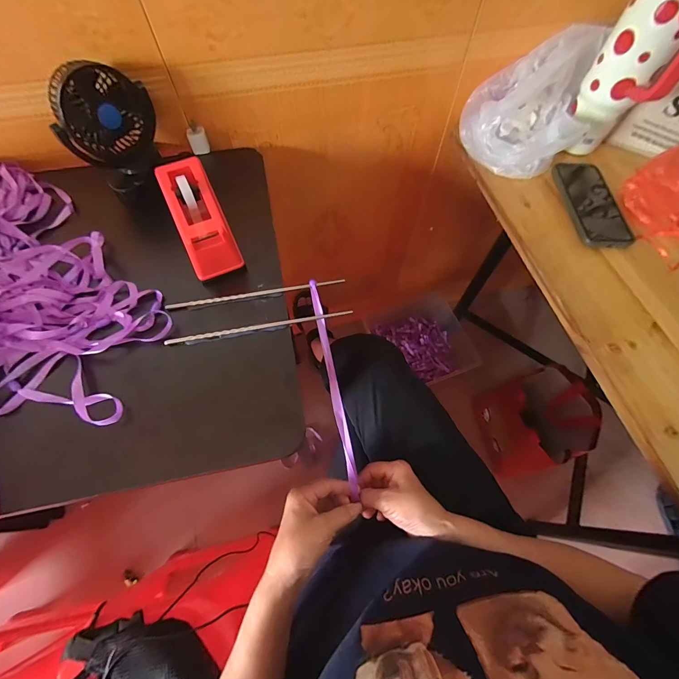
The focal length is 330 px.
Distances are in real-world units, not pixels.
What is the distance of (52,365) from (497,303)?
52.57 inches

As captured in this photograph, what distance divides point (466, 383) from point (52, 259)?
1.091 meters

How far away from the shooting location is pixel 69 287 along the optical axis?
414 mm

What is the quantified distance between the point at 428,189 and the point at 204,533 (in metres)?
1.124

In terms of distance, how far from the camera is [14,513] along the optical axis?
1.075 ft

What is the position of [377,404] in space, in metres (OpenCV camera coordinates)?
(0.056, 0.097, 0.487)

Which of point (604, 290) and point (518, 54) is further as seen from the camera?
point (518, 54)

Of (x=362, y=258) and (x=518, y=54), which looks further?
(x=362, y=258)

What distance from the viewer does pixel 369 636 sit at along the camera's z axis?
270 millimetres

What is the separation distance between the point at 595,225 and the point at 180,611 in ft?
3.327

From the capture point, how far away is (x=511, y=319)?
127.2 centimetres

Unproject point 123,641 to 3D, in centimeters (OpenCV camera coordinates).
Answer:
(-30.8, 43.1, 46.9)

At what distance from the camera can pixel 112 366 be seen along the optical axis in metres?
0.389

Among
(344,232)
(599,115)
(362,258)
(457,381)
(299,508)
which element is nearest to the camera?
(299,508)

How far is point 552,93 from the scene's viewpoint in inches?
21.67

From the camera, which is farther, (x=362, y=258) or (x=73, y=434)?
(x=362, y=258)

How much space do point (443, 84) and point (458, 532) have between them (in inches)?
27.03

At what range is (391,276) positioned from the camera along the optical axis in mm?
1059

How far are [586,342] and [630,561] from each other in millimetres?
520

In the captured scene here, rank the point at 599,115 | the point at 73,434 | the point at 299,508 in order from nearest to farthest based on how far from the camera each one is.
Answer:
the point at 299,508 → the point at 73,434 → the point at 599,115

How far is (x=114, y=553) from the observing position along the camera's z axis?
3.243 feet

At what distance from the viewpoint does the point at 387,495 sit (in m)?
0.393

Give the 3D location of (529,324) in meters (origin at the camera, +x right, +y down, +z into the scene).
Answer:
(0.699, -0.056, 1.216)
